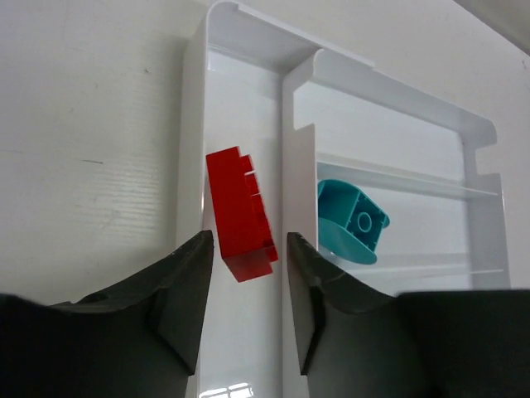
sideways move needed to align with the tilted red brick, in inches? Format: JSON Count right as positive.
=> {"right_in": -0.3}
